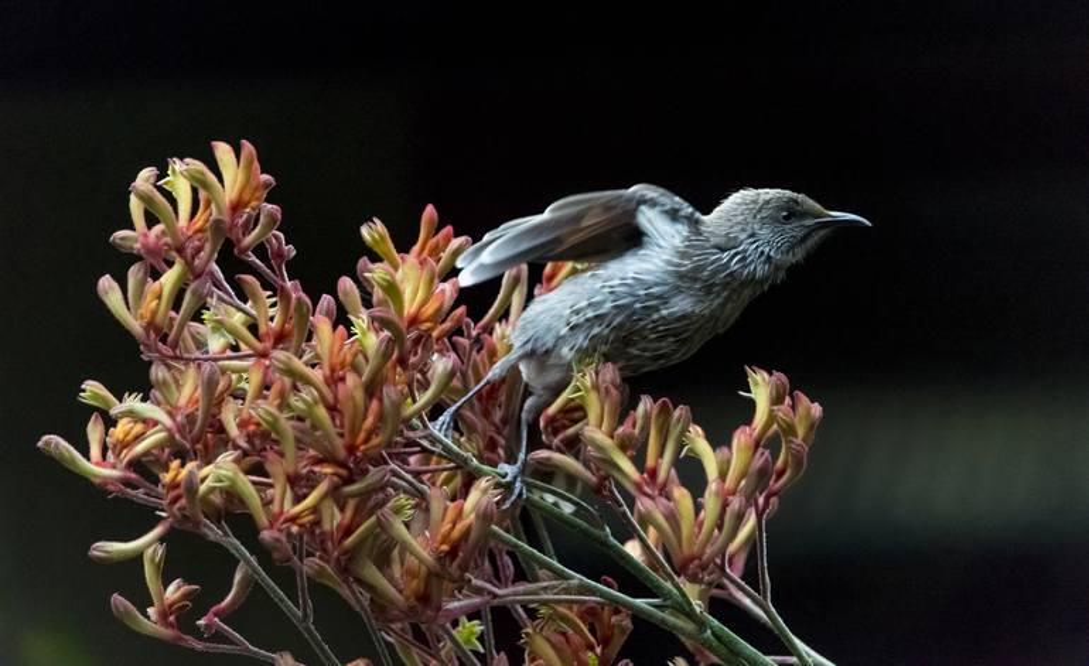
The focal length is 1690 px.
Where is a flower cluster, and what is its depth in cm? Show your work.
Position in the image: (664, 448)
Endpoints: (542, 417), (782, 491)
Size in the image = √((782 - 542)² + (491 - 417)²) = 251 px
Actual size ≈ 7.9 cm
Distance from the camera = focal length × actual size / size in the image = 1690 × 7.9 / 251 = 53.2 cm
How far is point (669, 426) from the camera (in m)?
0.532
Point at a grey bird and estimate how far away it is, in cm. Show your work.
Position in the image: (635, 282)
Endpoints: (436, 426), (860, 218)
Size in the image = √((860 - 436)² + (426 - 218)²) = 472 px
Actual size ≈ 17.6 cm
Distance from the camera = focal length × actual size / size in the image = 1690 × 17.6 / 472 = 63.0 cm
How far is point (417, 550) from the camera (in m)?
0.497
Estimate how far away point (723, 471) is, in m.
0.536
